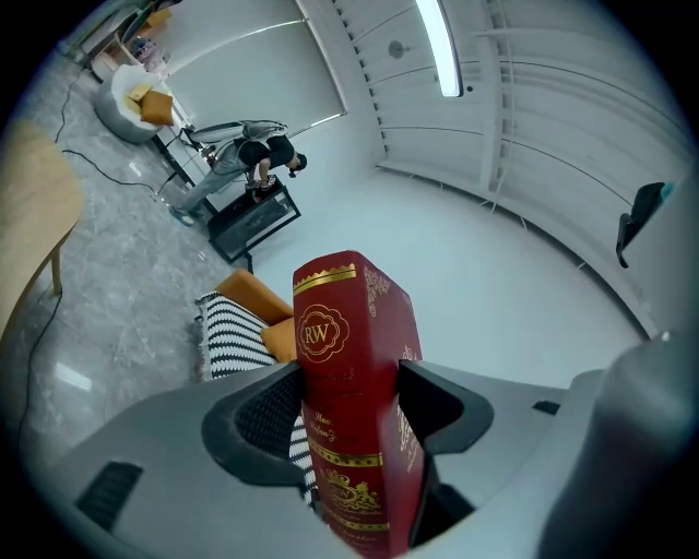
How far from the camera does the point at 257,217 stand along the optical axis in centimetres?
157.4

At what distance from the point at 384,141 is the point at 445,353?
9.854 ft

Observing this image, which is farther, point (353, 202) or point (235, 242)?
point (353, 202)

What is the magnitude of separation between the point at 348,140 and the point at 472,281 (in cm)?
253.1

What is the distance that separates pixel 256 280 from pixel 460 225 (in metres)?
1.744

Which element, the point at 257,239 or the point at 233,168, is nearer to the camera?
the point at 233,168

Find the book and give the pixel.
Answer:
(351, 371)

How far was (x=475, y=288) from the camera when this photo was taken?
1.017m

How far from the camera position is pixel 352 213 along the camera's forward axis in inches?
77.56

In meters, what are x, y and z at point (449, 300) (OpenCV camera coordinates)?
(0.699, 0.143, 1.042)

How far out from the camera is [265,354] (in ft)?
2.434

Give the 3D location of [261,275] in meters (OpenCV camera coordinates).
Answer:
(-1.060, -0.057, 1.847)

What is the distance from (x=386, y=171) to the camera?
2.407m

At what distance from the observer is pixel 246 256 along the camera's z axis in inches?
83.18

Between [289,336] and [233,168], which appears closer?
[289,336]

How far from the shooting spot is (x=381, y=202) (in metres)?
1.922

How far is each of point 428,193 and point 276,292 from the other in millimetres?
2089

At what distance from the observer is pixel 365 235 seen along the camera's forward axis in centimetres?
167.0
